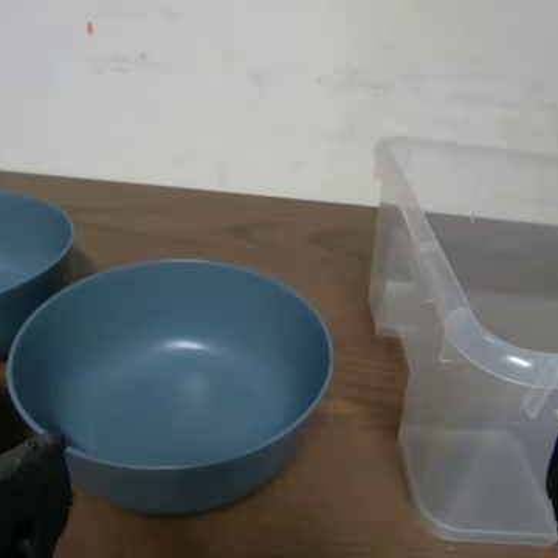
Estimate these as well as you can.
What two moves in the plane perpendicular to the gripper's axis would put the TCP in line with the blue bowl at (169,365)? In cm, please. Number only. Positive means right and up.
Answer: -8.9, -13.0
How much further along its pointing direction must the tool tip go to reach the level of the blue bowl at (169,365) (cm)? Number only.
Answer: 21.0
